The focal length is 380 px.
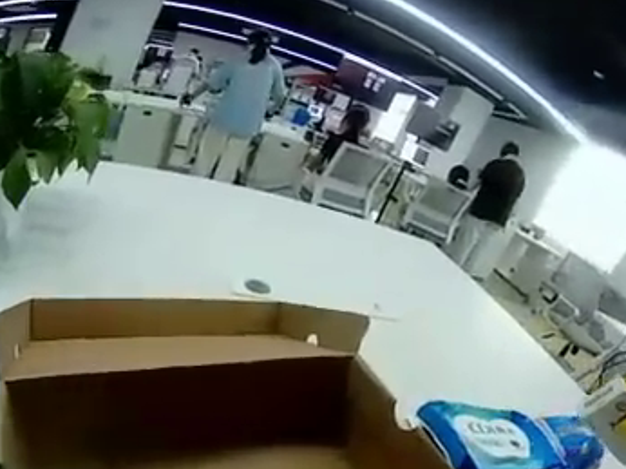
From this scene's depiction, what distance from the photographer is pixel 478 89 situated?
5.281m

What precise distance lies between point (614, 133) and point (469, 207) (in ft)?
8.211

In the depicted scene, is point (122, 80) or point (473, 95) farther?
point (473, 95)

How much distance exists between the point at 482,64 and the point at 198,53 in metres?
4.035

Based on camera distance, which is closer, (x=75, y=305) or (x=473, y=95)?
(x=75, y=305)

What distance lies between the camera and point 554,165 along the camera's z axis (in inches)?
177.80

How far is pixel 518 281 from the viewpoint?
12.888 feet

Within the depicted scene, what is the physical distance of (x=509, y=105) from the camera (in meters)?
5.122

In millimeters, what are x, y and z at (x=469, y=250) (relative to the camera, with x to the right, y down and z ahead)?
(1443, 112, 3355)

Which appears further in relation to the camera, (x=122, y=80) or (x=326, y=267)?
(x=122, y=80)

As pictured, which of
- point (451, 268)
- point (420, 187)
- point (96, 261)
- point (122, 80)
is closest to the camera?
point (96, 261)

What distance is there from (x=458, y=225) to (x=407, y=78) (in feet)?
12.562

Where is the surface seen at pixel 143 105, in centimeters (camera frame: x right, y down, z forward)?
(-134.9, -108.8, 270.9)

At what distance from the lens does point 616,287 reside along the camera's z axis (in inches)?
133.40

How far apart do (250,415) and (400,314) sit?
1.385ft

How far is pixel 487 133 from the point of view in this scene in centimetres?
565.0

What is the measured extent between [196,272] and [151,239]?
0.405 ft

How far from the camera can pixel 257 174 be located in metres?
3.067

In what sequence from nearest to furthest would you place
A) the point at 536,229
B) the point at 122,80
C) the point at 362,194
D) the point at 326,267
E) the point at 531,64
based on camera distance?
the point at 326,267
the point at 362,194
the point at 531,64
the point at 536,229
the point at 122,80

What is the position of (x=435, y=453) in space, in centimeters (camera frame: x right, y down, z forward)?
(8.5, 15.6, 23.1)

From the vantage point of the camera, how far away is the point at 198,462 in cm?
25.6

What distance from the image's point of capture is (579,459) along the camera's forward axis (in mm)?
331

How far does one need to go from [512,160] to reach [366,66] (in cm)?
154.3
